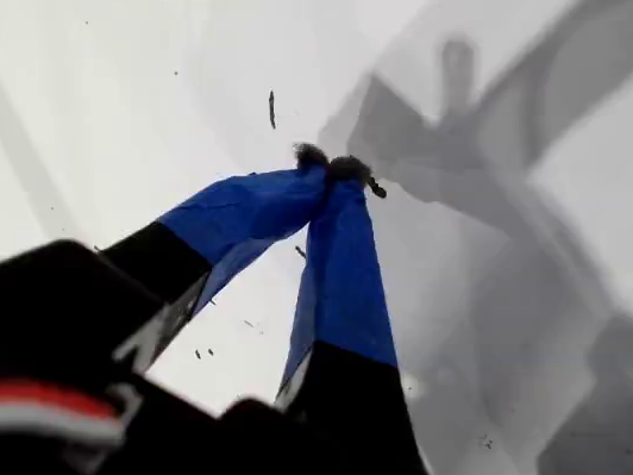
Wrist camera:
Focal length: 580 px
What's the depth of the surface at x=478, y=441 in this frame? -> 17.2 cm
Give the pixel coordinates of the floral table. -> This photo doesn't show any floral table.
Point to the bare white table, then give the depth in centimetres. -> x=85, y=87, 26.1 cm
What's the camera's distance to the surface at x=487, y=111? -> 14.1 cm
